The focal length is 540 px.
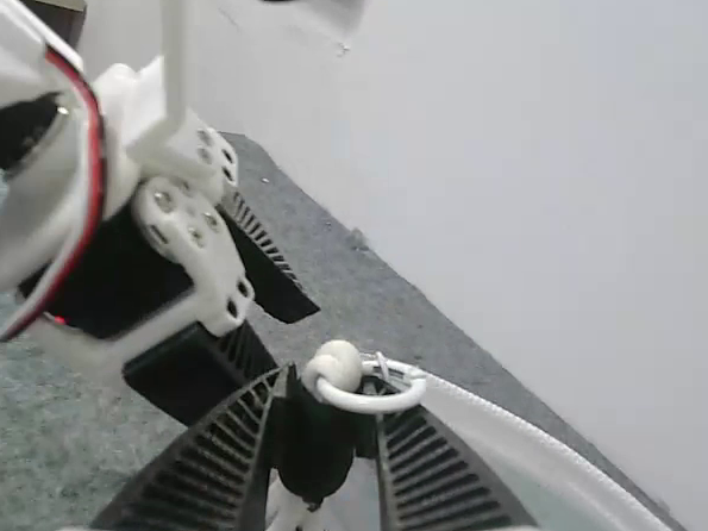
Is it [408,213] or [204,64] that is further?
[204,64]

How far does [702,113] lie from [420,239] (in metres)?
0.263

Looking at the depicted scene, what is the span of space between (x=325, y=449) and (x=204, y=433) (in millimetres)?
30

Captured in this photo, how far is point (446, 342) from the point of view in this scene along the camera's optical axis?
0.514 meters

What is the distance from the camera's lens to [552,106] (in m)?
0.469

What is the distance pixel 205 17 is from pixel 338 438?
29.57 inches

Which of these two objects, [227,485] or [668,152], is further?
[668,152]

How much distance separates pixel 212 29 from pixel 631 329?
0.630m

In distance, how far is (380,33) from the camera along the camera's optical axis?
56.8cm

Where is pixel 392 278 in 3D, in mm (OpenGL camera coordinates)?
(41, -13, -574)

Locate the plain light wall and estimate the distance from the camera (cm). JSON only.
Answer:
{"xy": [540, 166], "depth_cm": 48.1}

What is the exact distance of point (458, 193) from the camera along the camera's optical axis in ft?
1.739

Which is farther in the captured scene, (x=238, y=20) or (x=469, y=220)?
(x=238, y=20)

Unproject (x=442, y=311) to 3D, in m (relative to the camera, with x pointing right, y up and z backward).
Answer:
(0.091, -0.047, -0.551)

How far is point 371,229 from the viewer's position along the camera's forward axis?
0.592 metres

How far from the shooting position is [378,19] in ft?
1.861

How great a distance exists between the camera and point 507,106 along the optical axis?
19.39 inches

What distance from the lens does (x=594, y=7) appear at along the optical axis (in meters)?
0.441
